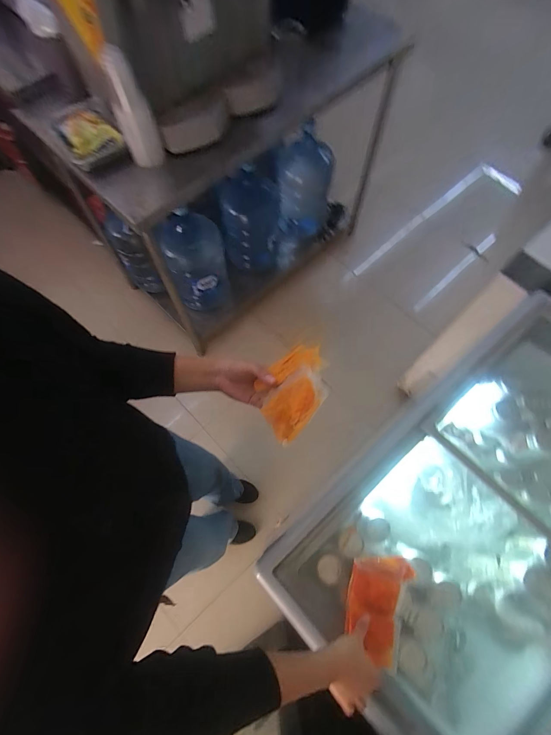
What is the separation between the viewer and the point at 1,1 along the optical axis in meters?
1.297

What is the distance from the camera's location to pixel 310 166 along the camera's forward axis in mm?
1647

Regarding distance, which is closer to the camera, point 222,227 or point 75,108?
point 75,108

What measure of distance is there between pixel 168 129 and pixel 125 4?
227mm

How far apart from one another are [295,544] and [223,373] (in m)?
0.364

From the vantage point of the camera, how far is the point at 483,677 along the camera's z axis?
23.19 inches

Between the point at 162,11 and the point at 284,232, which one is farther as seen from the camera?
the point at 284,232

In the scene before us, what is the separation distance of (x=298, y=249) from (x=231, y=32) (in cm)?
96.8

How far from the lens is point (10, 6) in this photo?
128.6 cm

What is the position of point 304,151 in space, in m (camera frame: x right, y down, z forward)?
(0.115, -0.940, 1.594)

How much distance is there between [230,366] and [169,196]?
2.884 feet

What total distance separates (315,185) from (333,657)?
72.98 inches

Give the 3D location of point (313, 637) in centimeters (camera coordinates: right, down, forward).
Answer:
(6.3, 47.3, 47.7)

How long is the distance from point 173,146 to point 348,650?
128.8cm

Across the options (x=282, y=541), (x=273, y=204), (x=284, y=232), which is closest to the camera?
(x=282, y=541)

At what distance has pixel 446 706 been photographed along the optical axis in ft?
1.770

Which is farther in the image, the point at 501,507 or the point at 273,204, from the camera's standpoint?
the point at 273,204

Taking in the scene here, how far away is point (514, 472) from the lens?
0.854 m

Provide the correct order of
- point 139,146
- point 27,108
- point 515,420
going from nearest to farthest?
1. point 515,420
2. point 139,146
3. point 27,108

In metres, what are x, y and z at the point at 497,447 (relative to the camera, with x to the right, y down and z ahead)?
(0.552, 0.216, 0.789)

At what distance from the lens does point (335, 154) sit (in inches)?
64.02

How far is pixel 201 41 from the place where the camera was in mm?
974

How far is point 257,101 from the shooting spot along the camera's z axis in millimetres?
1110
